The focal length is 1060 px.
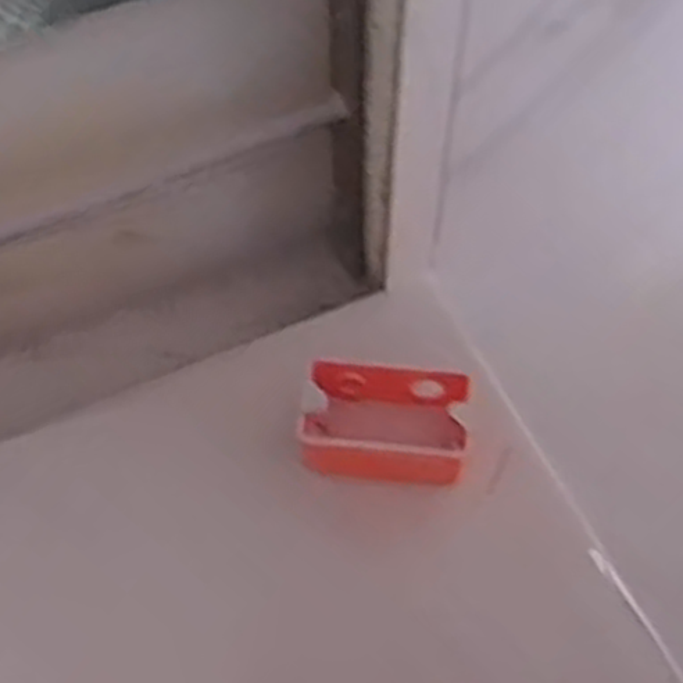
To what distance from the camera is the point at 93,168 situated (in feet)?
2.273

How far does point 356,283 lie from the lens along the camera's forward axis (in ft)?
2.711

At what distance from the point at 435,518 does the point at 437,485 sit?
0.021m

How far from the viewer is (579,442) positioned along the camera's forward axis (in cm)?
78.1

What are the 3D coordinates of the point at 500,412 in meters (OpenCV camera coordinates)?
(0.104, 0.047, 0.706)

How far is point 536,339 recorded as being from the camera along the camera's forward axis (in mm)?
807

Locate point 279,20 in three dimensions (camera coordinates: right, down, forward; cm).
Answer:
(-3.9, -20.0, 67.1)

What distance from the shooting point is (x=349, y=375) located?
0.693 m

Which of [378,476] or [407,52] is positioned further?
[378,476]

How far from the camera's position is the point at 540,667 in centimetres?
63.7

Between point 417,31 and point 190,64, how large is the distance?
0.574 ft

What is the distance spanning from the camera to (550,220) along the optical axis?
861 mm

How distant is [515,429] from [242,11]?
31.9 centimetres

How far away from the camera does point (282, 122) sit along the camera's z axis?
0.688 metres

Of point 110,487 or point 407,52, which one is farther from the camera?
point 110,487

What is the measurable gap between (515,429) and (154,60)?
13.12 inches

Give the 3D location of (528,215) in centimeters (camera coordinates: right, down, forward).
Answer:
(14.6, -9.8, 85.3)

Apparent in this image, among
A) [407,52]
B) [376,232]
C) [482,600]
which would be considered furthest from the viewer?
[376,232]

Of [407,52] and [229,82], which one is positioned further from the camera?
[229,82]

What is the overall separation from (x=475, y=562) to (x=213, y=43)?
36.6 cm

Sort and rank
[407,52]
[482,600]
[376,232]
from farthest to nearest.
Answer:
[376,232] → [482,600] → [407,52]

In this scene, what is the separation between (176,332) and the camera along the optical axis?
818 mm

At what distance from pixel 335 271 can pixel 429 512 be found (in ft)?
0.768
